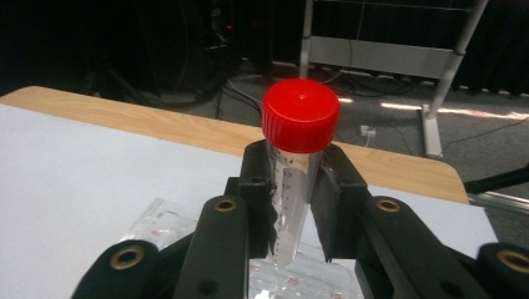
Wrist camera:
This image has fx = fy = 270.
If I'm looking through this camera, how far away is the red cap? Report lengths in metres. 0.060 meters
Can I get the width of the red cap? Report lengths in metres. 0.016 meters
